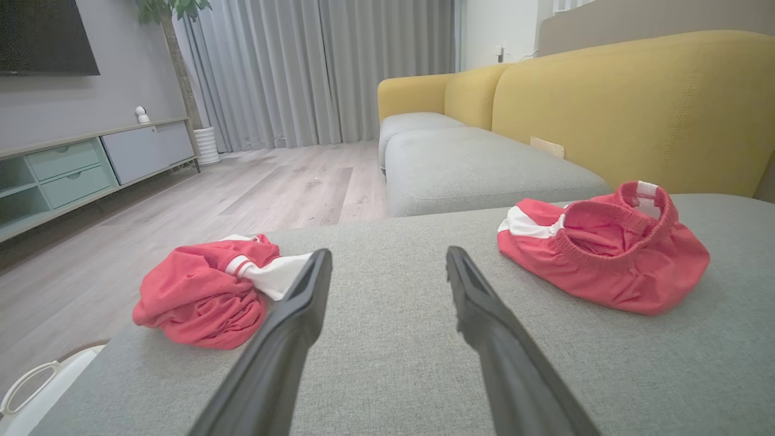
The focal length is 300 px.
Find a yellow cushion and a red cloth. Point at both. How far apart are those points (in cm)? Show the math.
Yellow cushion: at (655, 106), depth ≈ 65.6 cm
Red cloth: at (206, 306), depth ≈ 27.1 cm
Difference in the image plane ≈ 86.6 cm
Depth difference = 65.6 - 27.1 = 38.5 cm
Distance = sqrt(difference in the image plane^2 + depth difference^2) = sqrt(86.6^2 + 38.5^2) = 94.8 cm
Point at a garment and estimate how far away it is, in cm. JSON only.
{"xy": [609, 247], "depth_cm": 27.5}
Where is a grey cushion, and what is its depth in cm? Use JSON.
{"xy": [461, 168], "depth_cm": 83.6}
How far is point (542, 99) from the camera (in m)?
1.135
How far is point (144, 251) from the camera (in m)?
1.345
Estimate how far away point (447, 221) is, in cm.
49.1
